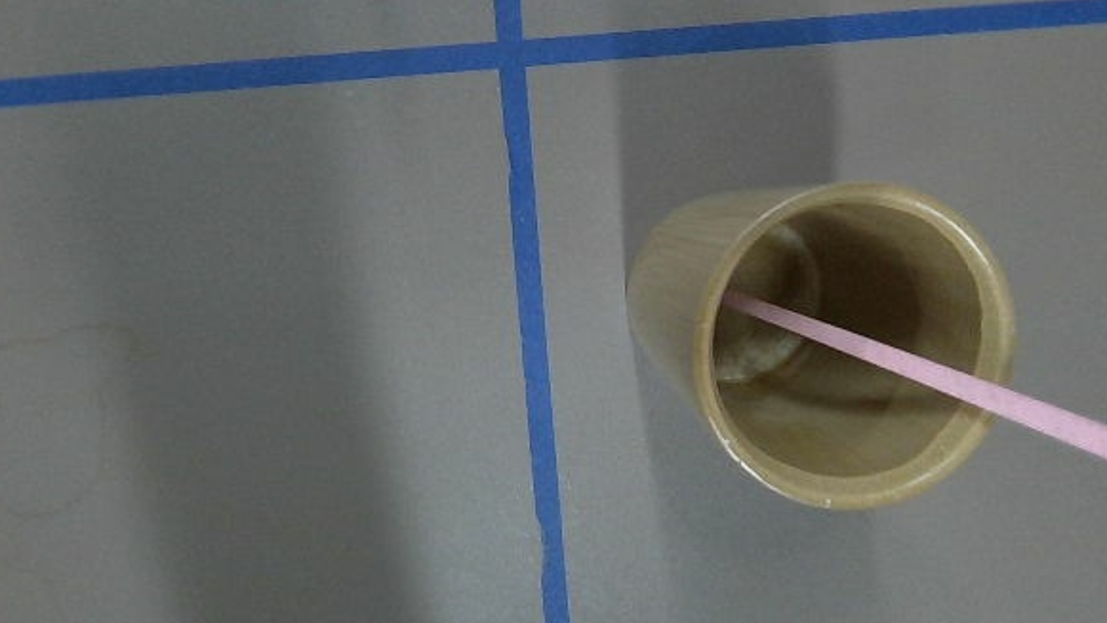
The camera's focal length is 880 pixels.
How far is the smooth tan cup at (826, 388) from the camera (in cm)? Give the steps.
True size ≈ 7.8 cm
Edges: (811, 189), (836, 508)
Size in the image = √((836 - 811)² + (508 - 189)²) = 320 px
Depth = focal length × true size / size in the image = 880 × 7.8 / 320 = 21.4 cm
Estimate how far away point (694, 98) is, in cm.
33.2
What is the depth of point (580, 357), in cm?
34.2
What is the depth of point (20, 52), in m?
0.320
